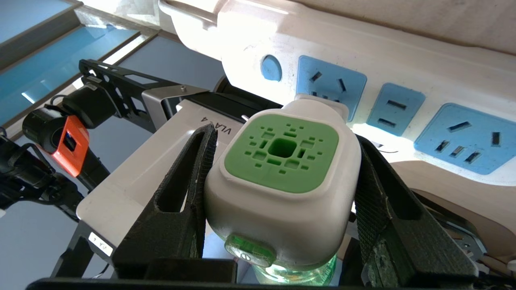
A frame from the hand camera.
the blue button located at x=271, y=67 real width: 1.3 cm
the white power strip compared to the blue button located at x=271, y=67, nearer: The white power strip
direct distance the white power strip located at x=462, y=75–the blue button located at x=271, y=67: 9.5 cm
